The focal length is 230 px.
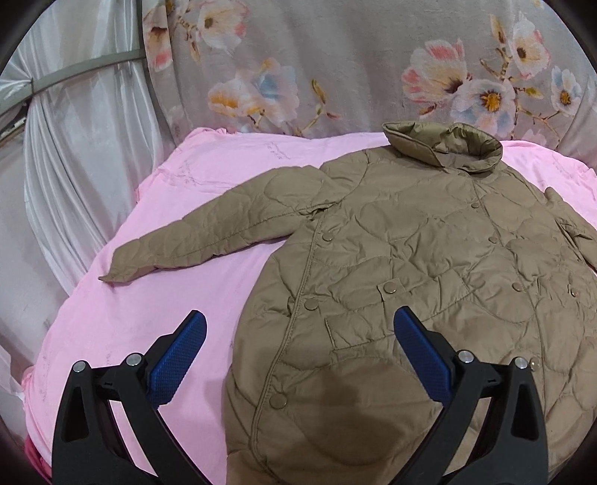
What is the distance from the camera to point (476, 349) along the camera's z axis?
0.401ft

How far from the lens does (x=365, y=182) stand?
346 mm

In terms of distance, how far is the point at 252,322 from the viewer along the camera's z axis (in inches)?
7.50

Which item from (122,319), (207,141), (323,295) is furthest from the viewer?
(207,141)

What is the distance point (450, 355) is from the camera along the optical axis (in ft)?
0.207

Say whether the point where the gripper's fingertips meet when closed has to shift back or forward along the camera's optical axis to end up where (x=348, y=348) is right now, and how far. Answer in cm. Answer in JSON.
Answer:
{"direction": "forward", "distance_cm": 3.3}

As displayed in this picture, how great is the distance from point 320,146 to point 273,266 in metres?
0.395

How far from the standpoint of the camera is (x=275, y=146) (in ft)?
1.709

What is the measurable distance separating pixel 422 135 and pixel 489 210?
0.212 metres

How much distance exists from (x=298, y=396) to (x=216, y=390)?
0.081 m

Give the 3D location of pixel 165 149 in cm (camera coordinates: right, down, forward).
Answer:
(-39.2, -27.2, 55.6)

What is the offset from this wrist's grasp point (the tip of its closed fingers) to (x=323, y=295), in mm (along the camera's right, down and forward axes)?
(24, 15, 78)

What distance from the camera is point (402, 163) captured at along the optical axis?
37.4 cm

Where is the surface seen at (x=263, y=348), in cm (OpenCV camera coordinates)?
(-2.8, 8.7, 17.2)

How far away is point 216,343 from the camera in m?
0.201

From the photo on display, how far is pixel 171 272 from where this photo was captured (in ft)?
0.958

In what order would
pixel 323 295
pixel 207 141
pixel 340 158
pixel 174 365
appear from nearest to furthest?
pixel 174 365, pixel 323 295, pixel 340 158, pixel 207 141

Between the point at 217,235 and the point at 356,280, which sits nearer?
the point at 356,280

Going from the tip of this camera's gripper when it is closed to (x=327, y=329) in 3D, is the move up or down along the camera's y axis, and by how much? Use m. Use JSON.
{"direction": "down", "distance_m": 0.038}

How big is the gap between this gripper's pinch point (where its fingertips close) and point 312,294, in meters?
0.084

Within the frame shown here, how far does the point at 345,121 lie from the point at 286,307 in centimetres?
51.6

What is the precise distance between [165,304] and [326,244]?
215 millimetres

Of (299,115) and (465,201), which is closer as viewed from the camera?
(465,201)

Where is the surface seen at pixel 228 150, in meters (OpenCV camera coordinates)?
(-0.168, -0.220, 0.504)

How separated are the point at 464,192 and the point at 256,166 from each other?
1.302ft

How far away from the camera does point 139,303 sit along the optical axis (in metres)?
0.255

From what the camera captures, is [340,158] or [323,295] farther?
[340,158]
